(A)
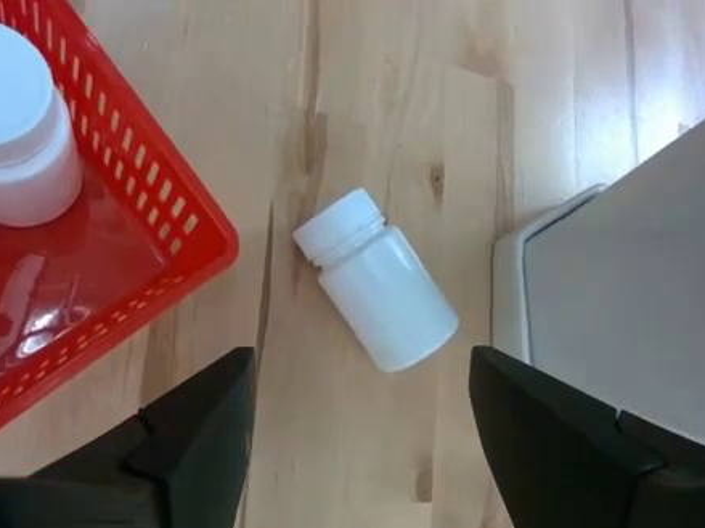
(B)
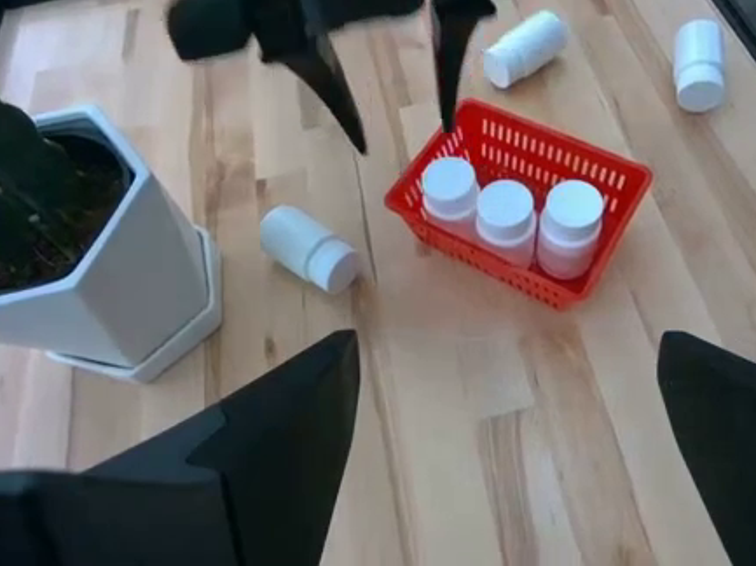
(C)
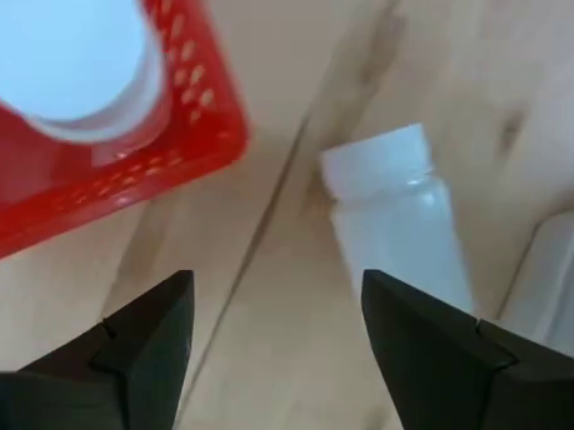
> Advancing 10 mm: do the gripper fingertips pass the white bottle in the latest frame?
No.
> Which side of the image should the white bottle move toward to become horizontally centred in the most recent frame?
left
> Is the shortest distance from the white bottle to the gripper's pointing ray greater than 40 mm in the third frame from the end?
No.
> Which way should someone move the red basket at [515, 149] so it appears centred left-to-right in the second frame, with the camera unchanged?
left
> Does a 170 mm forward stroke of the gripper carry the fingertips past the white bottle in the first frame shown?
Yes.
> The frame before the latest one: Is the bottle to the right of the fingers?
Yes.
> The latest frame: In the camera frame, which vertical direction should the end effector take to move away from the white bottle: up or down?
down
